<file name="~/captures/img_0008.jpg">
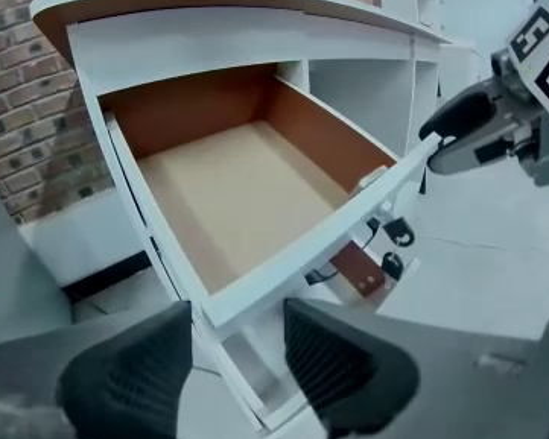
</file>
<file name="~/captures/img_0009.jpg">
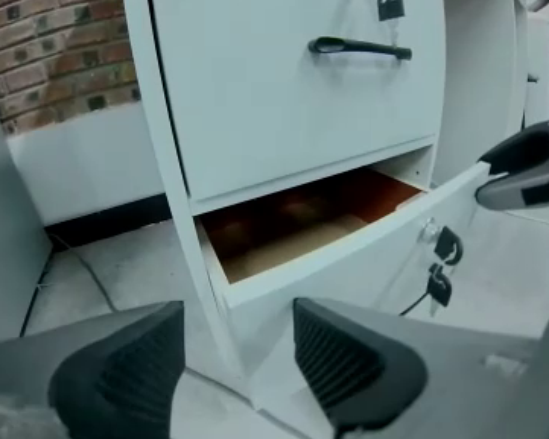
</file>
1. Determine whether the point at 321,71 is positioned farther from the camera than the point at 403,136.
Nope
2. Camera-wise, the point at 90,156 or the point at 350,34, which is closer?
The point at 350,34
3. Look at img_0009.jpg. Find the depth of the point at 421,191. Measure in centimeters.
29.0 cm
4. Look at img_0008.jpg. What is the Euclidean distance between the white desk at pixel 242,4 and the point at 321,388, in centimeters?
34.4 cm
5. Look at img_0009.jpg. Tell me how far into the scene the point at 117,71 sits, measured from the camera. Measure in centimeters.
41.7 cm
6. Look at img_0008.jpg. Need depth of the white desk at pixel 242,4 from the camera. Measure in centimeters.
20.1 cm
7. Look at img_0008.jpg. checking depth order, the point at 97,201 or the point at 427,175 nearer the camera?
The point at 97,201
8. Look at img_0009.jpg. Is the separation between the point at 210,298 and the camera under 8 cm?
Nope
